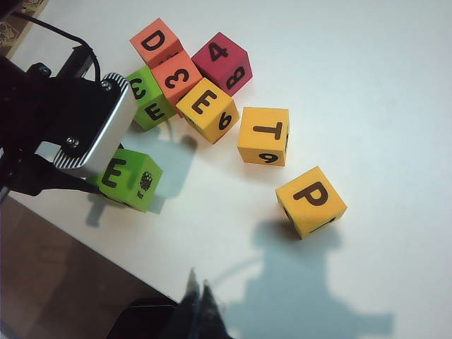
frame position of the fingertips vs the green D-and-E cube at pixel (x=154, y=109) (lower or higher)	lower
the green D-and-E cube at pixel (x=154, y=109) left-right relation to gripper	left
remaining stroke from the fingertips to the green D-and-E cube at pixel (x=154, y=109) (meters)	0.32
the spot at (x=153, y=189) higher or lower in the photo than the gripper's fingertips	higher
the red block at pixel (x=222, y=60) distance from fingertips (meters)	0.34
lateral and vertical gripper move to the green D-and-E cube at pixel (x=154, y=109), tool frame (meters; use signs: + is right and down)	-0.09, 0.07
